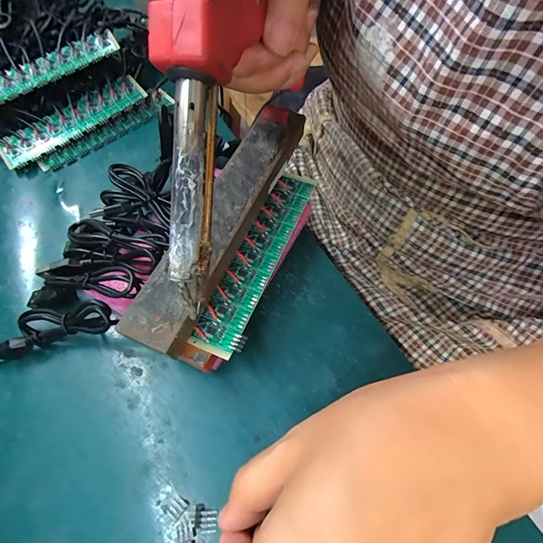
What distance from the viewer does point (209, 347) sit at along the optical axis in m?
0.189

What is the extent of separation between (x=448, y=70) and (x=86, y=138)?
310 mm

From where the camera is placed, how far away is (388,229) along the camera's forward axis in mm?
297

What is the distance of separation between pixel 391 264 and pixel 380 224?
0.039 m

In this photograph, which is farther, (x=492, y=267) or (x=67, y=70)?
(x=67, y=70)

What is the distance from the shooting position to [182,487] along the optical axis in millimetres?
182

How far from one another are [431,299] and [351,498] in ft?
0.814

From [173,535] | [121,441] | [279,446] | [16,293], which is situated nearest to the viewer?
[279,446]

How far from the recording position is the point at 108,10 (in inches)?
13.98

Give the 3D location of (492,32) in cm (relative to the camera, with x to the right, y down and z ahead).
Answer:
(9.6, -10.3, 13.5)

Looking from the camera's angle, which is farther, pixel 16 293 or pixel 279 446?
pixel 16 293

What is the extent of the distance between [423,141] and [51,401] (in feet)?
0.924

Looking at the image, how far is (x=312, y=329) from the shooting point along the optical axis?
217mm

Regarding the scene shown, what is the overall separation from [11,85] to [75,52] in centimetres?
6.5

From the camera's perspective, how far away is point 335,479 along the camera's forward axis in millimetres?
114

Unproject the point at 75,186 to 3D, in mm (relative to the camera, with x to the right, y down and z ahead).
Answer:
(-174, -76, 296)

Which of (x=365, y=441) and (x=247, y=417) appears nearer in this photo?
(x=365, y=441)

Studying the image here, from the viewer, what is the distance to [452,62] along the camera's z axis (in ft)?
0.506

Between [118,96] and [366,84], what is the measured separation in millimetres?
253

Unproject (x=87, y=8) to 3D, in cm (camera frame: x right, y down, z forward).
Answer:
(-18.9, -27.0, 33.6)

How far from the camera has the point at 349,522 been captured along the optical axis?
10.4cm

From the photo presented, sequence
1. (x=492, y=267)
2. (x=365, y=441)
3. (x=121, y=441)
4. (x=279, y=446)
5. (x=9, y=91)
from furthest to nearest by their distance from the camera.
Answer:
1. (x=9, y=91)
2. (x=492, y=267)
3. (x=121, y=441)
4. (x=279, y=446)
5. (x=365, y=441)

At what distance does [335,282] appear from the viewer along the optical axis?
0.232 meters
